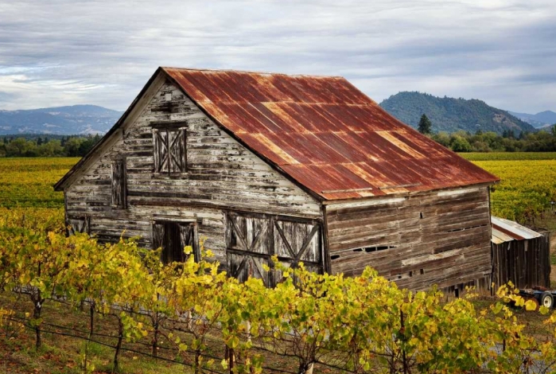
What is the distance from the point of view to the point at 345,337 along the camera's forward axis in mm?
8068

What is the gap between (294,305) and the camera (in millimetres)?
8328

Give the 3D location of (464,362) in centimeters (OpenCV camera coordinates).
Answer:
(196, 184, 734)

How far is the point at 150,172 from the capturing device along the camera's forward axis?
2120 cm

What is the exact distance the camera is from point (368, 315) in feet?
26.0

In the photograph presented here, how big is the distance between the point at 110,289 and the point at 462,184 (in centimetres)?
1265

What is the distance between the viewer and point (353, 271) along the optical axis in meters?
17.5

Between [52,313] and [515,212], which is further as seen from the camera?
[515,212]

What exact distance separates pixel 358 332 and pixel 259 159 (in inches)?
406

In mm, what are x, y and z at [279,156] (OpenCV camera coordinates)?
(41, -784, 17953)

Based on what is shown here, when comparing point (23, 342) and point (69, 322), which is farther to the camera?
point (69, 322)

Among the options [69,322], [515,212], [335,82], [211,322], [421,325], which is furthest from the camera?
[515,212]

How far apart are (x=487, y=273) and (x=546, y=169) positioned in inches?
2089

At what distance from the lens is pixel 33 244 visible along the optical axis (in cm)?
1200

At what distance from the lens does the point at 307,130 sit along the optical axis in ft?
68.4

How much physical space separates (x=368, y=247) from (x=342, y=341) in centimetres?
985

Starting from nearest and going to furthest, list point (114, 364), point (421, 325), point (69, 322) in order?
1. point (421, 325)
2. point (114, 364)
3. point (69, 322)

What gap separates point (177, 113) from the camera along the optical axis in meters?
20.3

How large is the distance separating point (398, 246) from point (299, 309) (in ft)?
36.1

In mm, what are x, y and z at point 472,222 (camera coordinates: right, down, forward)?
(5967, 1084, 21452)

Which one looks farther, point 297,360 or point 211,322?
point 297,360

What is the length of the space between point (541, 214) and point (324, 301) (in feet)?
113

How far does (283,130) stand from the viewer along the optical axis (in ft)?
65.8
